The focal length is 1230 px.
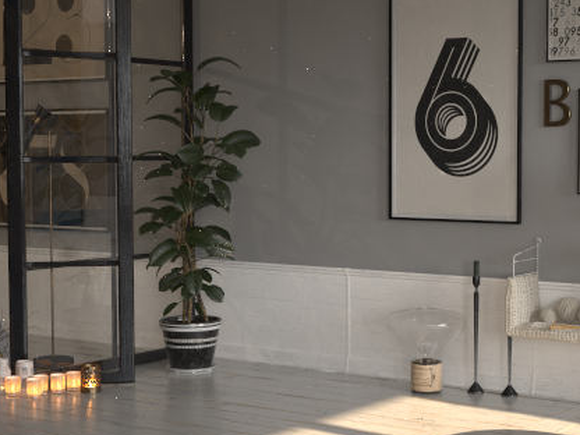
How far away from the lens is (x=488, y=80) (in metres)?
6.38

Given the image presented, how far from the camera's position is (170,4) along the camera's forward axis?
7.52 metres

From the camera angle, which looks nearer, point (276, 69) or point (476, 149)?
point (476, 149)

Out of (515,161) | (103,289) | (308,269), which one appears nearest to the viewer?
(515,161)

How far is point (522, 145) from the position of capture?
20.7ft

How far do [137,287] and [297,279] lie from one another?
950 mm

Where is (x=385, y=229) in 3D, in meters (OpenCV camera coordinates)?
(0.53, 0.07, 6.85)

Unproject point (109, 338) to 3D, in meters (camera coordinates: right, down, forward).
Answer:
(-0.96, 0.65, 6.74)

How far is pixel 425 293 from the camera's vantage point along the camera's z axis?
22.0 feet

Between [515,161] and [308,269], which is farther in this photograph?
[308,269]

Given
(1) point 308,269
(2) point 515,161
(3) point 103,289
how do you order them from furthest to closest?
(1) point 308,269 → (3) point 103,289 → (2) point 515,161

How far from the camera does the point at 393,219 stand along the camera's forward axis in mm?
6773

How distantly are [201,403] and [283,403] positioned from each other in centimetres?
41

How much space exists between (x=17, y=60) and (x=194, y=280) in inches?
59.2

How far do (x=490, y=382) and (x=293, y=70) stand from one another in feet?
7.04

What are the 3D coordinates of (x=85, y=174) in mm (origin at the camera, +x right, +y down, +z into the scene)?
(-1076, -226, 6680)

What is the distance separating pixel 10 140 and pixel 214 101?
1.42m

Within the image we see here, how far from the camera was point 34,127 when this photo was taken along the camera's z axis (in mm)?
6636

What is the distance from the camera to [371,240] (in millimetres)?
6914

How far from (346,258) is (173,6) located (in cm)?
189

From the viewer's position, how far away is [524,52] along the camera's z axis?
6266 millimetres

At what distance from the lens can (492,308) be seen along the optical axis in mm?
6449
